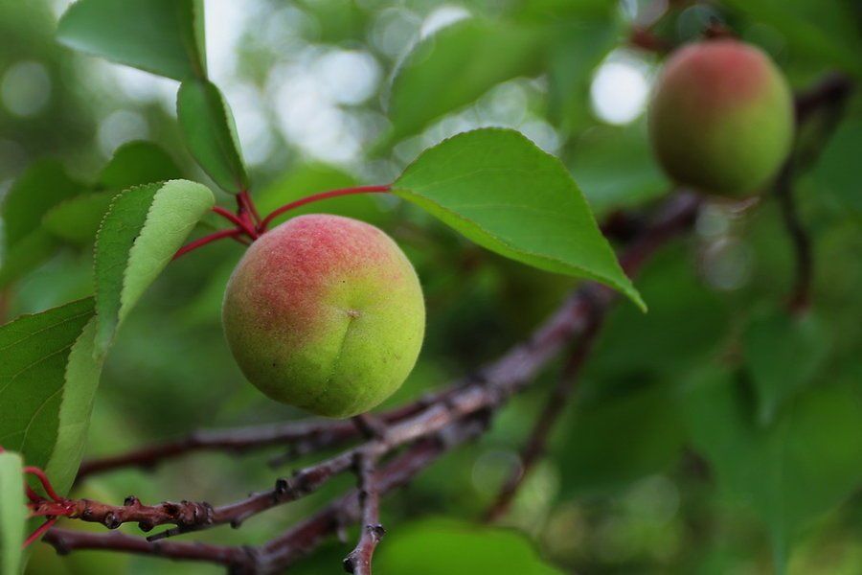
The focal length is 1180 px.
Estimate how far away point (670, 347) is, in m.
0.394
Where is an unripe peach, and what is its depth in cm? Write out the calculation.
Pixel: (326, 314)
Edge pixels: (249, 249), (402, 381)
Apparent size = sqrt((402 - 249)**2 + (381 - 249)**2) = 202 px
True size ~ 3.8 cm
Depth = focal length * true size / apparent size = 1180 * 3.8 / 202 = 22.2 cm
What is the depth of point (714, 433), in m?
0.336
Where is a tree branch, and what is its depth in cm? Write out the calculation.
Pixel: (783, 183)
Edge pixels: (791, 310), (827, 76)
Apparent size = sqrt((827 - 791)**2 + (310 - 76)**2) = 237 px
True size ~ 7.3 cm
Depth = focal length * true size / apparent size = 1180 * 7.3 / 237 = 36.3 cm
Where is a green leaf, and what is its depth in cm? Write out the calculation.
Pixel: (513, 205)
Edge pixels: (423, 153), (644, 305)
Apparent size = sqrt((644 - 423)**2 + (305 - 153)**2) = 268 px
True size ~ 5.2 cm
Depth = focal length * true size / apparent size = 1180 * 5.2 / 268 = 22.9 cm
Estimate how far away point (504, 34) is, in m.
0.382
